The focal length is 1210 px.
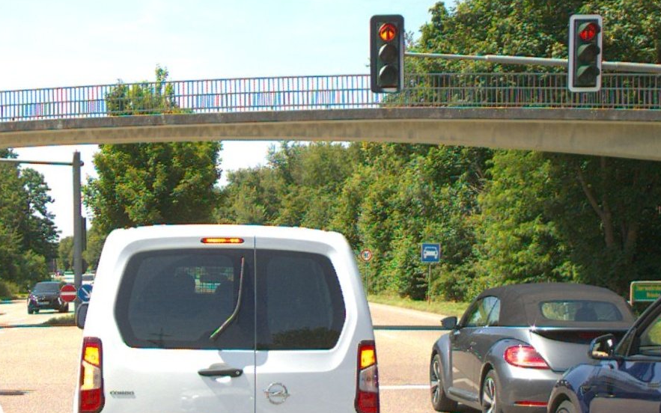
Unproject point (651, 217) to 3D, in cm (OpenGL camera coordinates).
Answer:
(1309, -44, -5074)

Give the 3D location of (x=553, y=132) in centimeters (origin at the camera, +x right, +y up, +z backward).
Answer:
(647, 202, -3608)

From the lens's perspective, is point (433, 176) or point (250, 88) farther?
point (433, 176)

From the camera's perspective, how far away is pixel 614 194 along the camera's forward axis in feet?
138

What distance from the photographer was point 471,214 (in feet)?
182

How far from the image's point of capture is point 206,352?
655cm

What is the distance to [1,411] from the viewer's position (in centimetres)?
1355

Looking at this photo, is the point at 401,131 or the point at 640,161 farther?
the point at 640,161

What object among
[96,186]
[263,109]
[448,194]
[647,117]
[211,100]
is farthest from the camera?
[448,194]

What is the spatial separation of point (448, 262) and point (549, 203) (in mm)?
15517

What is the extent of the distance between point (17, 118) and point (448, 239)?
25.4m

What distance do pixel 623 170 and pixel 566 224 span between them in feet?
8.55

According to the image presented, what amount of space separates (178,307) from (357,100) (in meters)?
28.4

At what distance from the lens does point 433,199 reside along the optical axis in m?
58.8

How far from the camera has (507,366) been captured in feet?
38.2

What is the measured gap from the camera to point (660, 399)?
23.1ft

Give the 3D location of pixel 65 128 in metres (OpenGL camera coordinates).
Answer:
(-8.38, 2.37, -37.86)

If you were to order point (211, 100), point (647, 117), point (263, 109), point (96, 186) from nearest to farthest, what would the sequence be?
point (647, 117) < point (211, 100) < point (263, 109) < point (96, 186)

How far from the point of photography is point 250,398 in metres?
6.52

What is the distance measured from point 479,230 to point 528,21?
17976mm

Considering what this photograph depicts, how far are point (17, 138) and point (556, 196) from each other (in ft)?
62.6

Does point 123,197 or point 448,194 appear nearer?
point 123,197

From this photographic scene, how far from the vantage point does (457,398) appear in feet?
46.1
